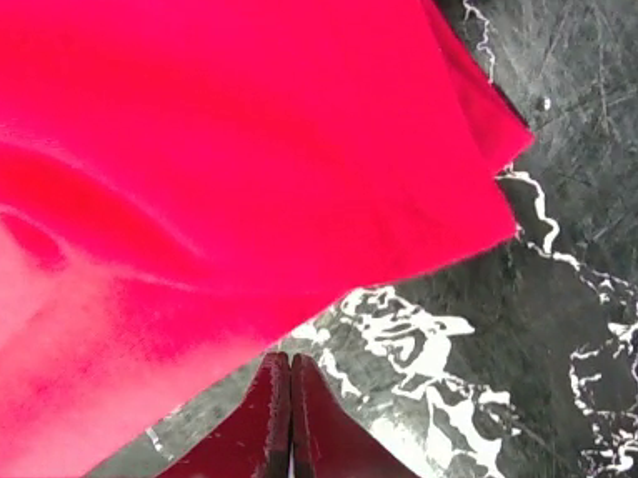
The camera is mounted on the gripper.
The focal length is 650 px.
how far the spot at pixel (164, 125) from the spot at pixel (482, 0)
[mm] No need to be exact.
approx. 65 millimetres
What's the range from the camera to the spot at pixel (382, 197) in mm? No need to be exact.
approx. 130 millimetres
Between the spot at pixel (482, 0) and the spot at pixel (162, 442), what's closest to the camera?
the spot at pixel (482, 0)
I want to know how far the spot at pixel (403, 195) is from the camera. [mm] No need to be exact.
approx. 130 millimetres
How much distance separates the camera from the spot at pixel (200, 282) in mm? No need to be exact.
approx. 138 millimetres
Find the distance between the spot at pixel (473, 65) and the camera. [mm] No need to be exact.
approx. 130 millimetres
